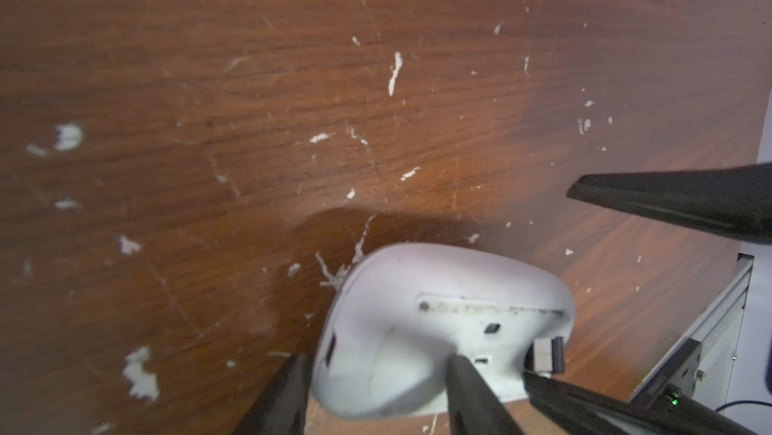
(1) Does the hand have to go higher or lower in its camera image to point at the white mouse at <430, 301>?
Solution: up
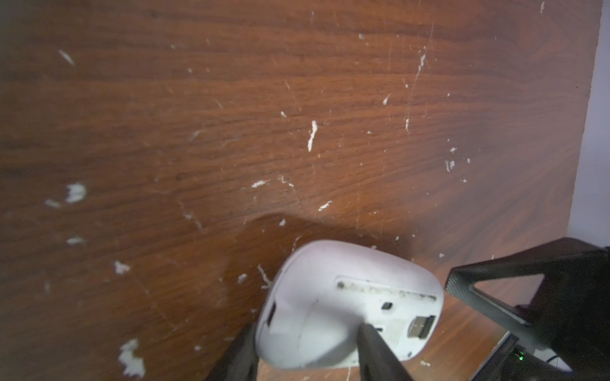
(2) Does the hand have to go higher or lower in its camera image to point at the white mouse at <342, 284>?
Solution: up
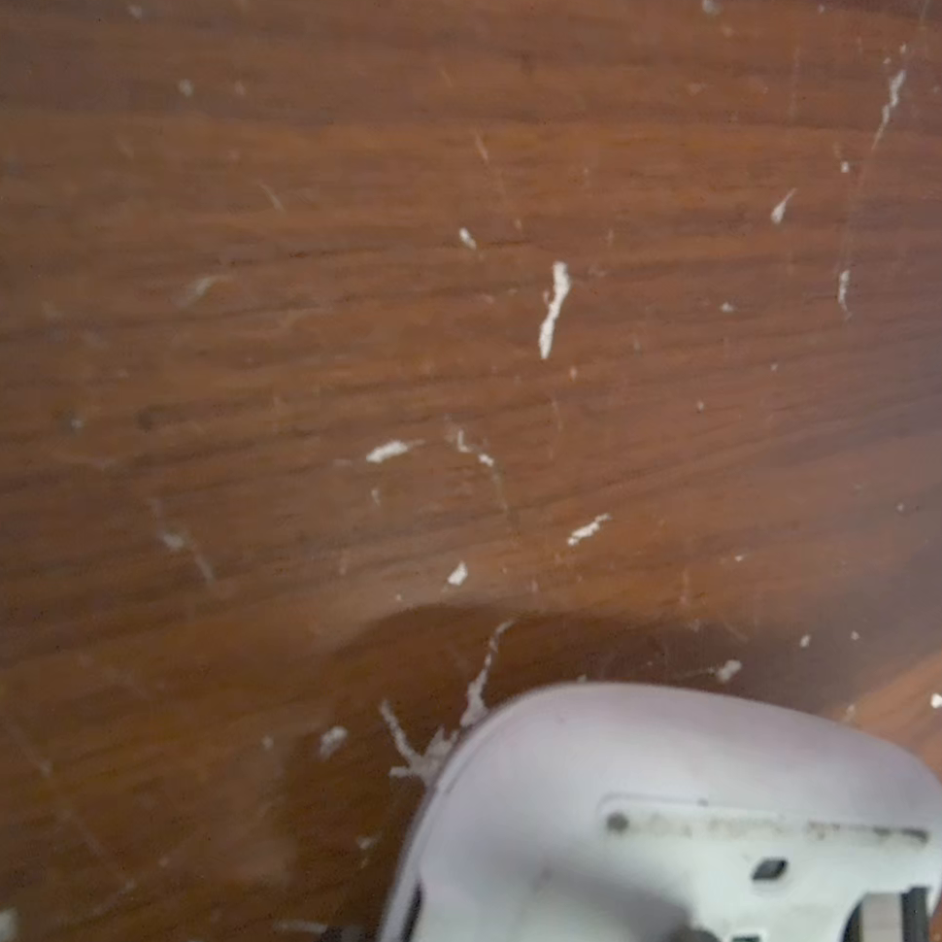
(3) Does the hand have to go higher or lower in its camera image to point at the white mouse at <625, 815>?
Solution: up
